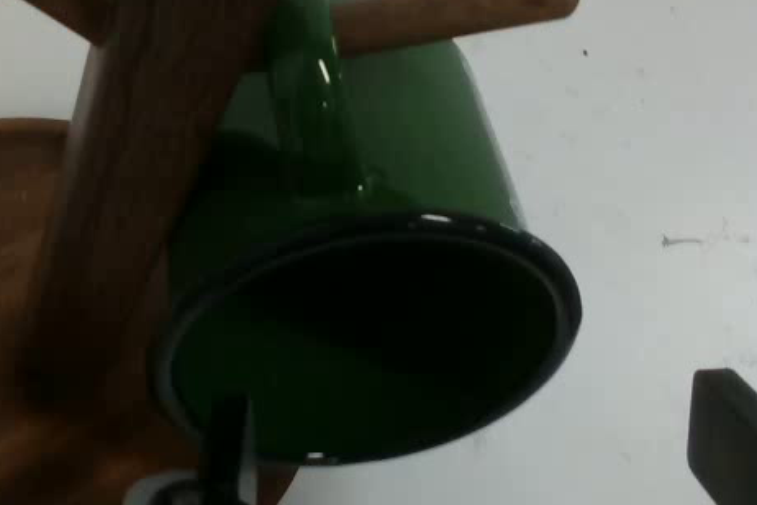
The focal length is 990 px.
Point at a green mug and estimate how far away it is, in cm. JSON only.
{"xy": [362, 286], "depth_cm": 26.5}
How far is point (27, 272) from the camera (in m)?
0.287
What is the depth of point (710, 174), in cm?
43.1
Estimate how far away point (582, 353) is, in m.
0.353
